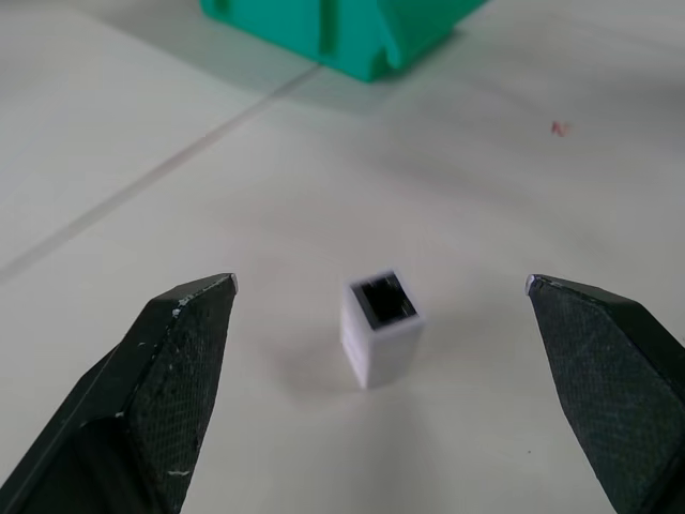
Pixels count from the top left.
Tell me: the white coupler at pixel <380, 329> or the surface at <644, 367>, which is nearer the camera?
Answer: The surface at <644, 367> is nearer the lens.
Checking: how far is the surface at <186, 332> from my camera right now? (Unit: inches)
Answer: It's about 2.9 in away.
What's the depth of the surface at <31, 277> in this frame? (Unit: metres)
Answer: 0.166 m, roughly.
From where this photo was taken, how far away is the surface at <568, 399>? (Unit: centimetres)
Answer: I'd estimate 8.4 cm.
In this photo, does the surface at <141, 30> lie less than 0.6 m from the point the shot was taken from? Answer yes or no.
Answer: yes
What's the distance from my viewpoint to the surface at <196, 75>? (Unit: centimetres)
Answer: It's 25.1 cm away.
